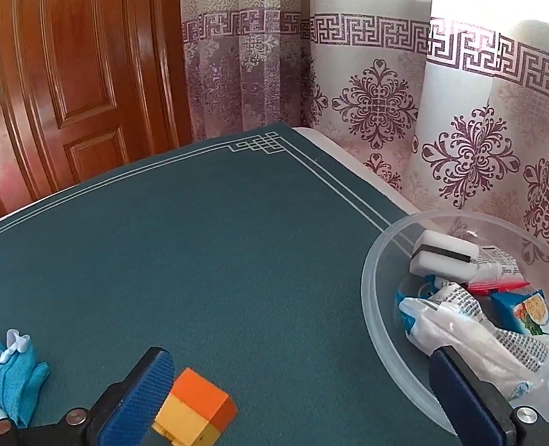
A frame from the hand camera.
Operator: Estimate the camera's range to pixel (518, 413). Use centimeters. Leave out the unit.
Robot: 5.2
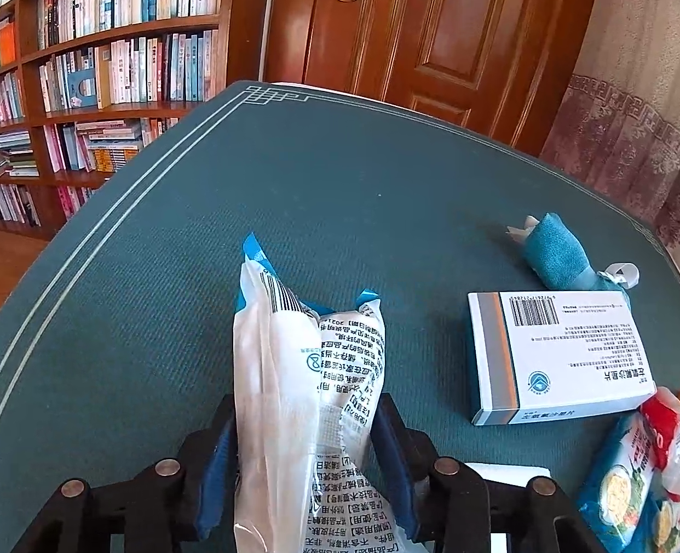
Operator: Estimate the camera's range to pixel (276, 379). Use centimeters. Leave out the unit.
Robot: 9.0
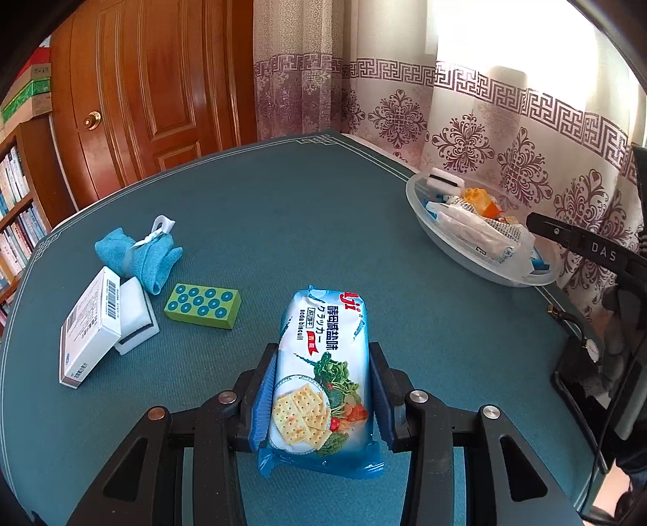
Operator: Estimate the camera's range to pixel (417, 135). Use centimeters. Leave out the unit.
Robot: 46.4
